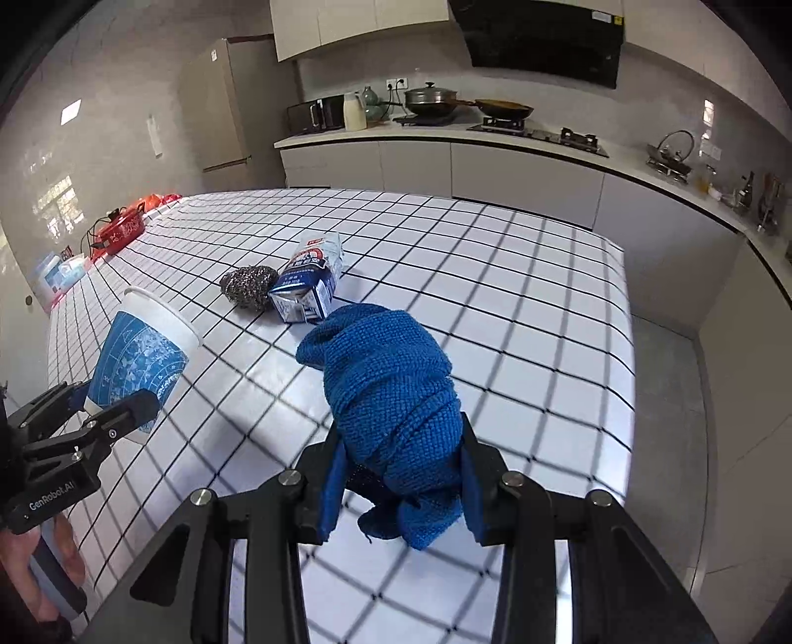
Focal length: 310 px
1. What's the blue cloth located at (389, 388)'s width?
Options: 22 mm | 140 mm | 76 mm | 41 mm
41 mm
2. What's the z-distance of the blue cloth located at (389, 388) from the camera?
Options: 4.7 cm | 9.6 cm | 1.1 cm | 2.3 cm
9.6 cm
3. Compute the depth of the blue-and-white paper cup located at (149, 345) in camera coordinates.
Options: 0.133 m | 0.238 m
0.133 m
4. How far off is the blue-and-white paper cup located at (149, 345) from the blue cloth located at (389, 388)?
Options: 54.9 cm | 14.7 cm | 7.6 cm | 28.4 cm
14.7 cm
